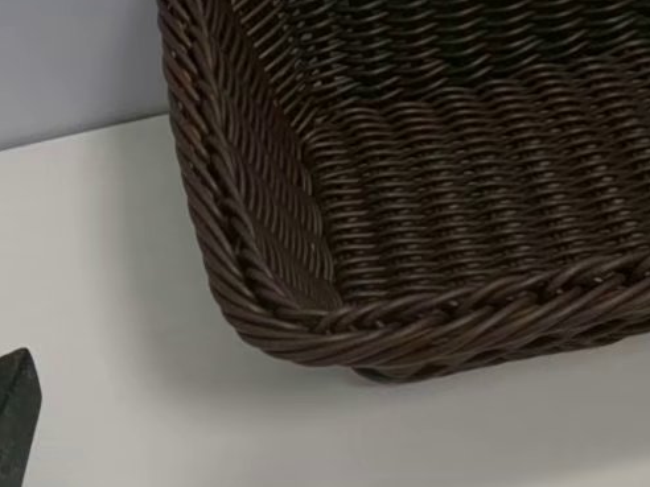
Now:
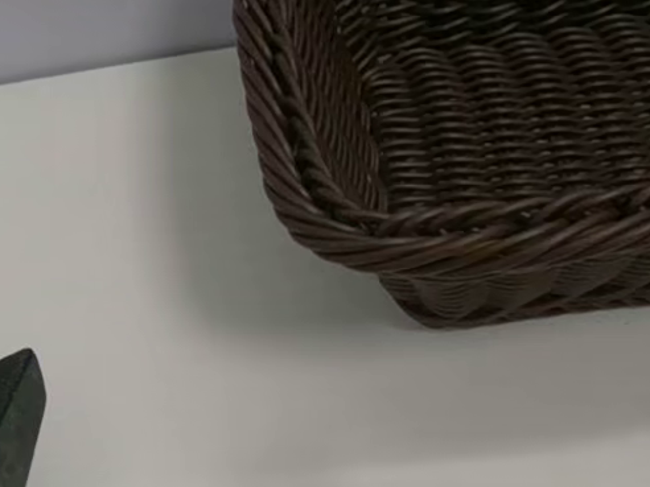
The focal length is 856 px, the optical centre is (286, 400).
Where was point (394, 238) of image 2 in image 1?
[334, 334]
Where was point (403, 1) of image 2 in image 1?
[335, 66]
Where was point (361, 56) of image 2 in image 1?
[299, 119]
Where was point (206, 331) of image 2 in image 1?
[170, 400]
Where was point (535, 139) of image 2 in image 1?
[470, 193]
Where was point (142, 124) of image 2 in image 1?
[94, 195]
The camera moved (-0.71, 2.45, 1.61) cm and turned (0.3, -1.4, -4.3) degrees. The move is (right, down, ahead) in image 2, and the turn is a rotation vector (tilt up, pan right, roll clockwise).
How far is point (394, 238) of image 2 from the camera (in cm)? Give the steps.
Same point in image 1: (334, 334)
Lens distortion: small
With the camera's turn undone = (334, 334) rotated by (-0.3, 1.4, 4.3) degrees = (360, 343)
Disparity in y = 343 − 238 = 105 px
Pixels from centre = 343 − 400 = -57 px
Depth = (focal length × move down − pixels from centre × move ahead) / disparity = (856 × 2.45 − (-57) × 1.61) / 105 = (2097.2 − (-91.77)) / 105 = 2188.97 / 105 = 20.8 cm
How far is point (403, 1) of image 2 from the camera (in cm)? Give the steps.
Same point in image 1: (335, 66)
Lens distortion: small
With the camera's turn undone = (335, 66) rotated by (-0.3, 1.4, 4.3) degrees = (381, 76)
Disparity in y = 76 − 1 = 75 px
Pixels from centre = 76 − 400 = -324 px
Depth = (focal length × move down − pixels from centre × move ahead) / disparity = (856 × 2.45 − (-324) × 1.61) / 75 = (2097.2 − (-521.64)) / 75 = 2618.84 / 75 = 34.9 cm
